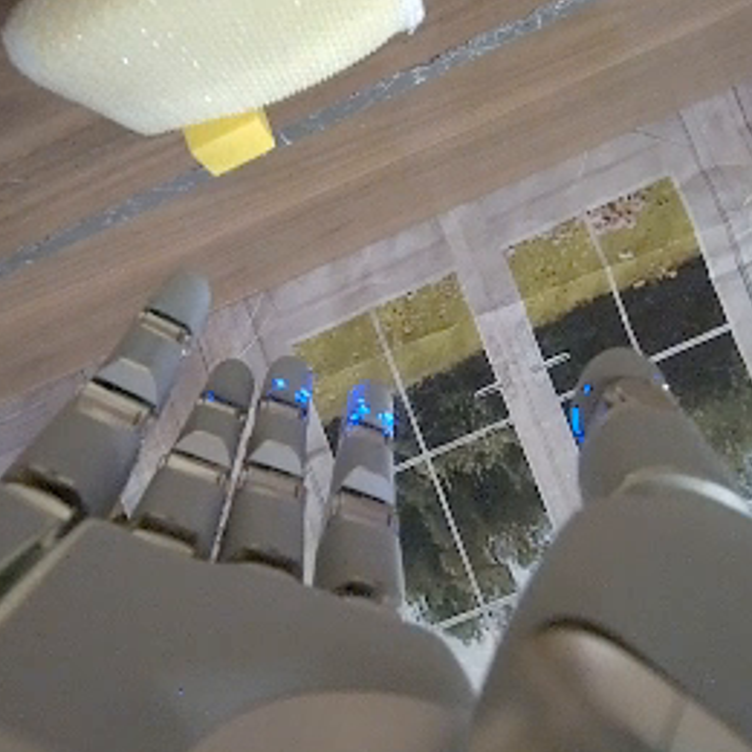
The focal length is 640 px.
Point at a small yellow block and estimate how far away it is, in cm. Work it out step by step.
Pixel: (232, 137)
Endpoints: (192, 154), (270, 131)
Span in pixels = sqrt((270 - 192)^2 + (154 - 131)^2) = 81 px
True span: about 2.8 cm
Distance from the camera = focal length * true span / span in pixels = 640 * 2.8 / 81 = 22.1 cm
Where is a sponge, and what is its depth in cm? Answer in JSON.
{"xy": [224, 1], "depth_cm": 15.8}
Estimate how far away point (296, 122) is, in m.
0.280
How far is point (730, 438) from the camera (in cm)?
52.1
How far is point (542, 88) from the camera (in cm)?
35.8
